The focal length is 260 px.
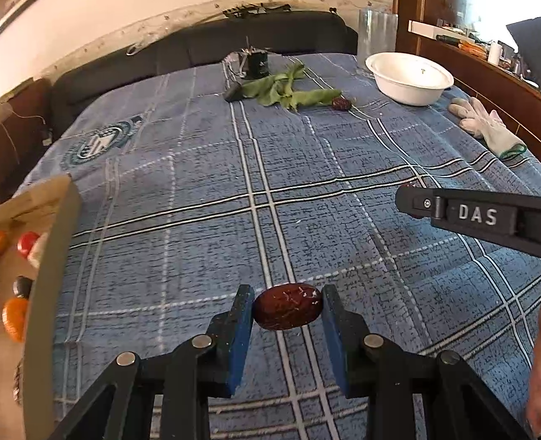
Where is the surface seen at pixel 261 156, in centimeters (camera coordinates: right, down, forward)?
(-0.9, -6.2, 24.7)

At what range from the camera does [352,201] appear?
0.201 metres

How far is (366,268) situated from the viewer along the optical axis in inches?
6.22

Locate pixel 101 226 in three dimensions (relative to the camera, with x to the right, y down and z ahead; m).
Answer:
(-0.162, 0.005, 0.207)

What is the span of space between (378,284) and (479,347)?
8.4 cm

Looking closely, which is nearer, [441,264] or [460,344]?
[460,344]

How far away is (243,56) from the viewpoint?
0.414 metres

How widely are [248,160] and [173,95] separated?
0.310m

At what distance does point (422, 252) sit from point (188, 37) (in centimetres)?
137.2

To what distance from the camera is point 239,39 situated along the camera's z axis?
103.7 cm

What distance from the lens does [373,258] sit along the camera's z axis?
0.162 metres

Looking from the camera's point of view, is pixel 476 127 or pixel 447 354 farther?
pixel 476 127

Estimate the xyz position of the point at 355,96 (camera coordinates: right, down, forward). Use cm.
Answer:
(13.0, -19.3, 35.2)

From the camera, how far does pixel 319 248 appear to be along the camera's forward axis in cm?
17.3

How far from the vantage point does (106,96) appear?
50.0 centimetres

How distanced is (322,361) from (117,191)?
9.81 inches

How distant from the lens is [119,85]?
1.070 m

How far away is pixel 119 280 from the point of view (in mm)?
166

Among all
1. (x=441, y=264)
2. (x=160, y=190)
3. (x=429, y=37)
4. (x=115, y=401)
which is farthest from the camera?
(x=429, y=37)

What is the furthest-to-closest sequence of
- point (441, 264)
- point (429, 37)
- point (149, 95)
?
point (429, 37) > point (149, 95) > point (441, 264)

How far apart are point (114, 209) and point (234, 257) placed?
5.65 inches

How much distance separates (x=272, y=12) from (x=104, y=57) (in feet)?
3.153
